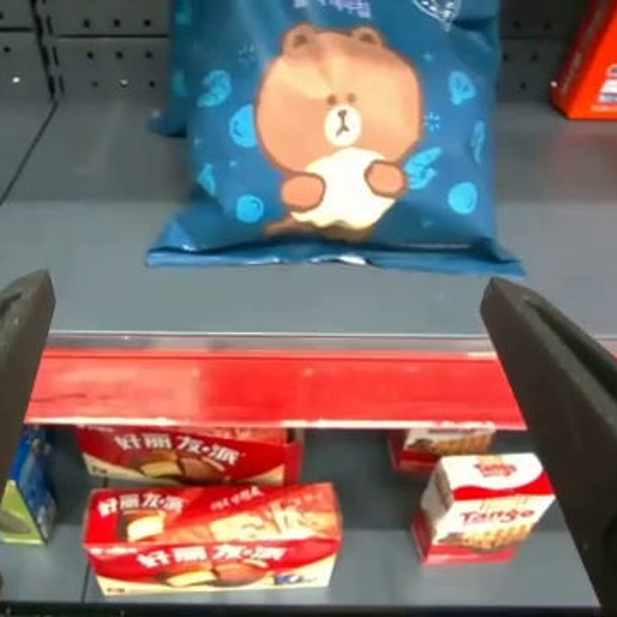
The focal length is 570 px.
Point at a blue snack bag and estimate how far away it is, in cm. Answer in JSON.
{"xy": [340, 131], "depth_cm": 27.5}
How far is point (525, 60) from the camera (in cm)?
47.5
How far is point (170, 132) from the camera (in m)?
0.424
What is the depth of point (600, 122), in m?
0.469
